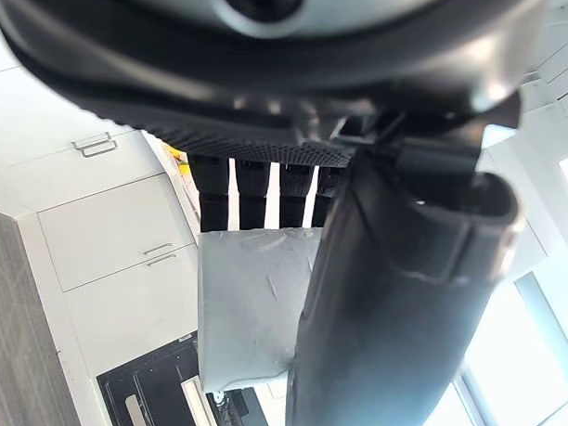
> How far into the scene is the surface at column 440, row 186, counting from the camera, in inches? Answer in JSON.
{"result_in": 2.1}
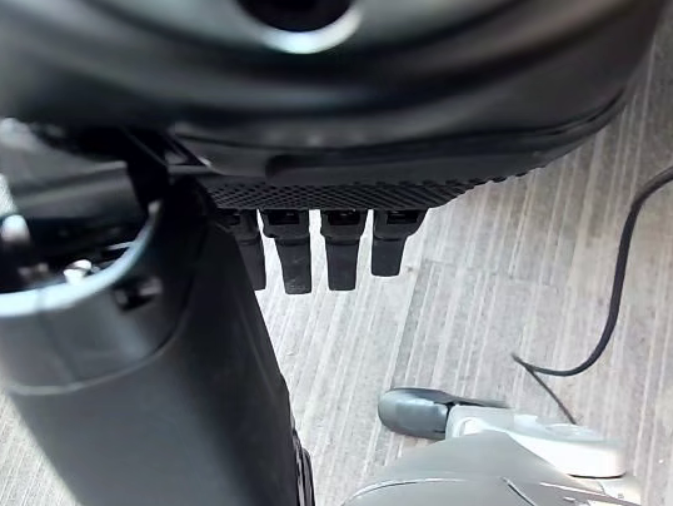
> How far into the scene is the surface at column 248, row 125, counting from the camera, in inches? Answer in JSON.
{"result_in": 2.1}
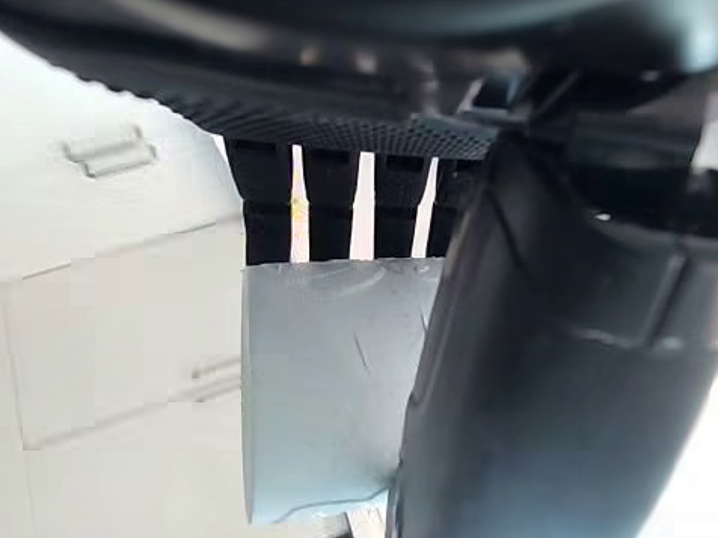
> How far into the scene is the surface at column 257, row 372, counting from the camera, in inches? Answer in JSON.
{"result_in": 4.1}
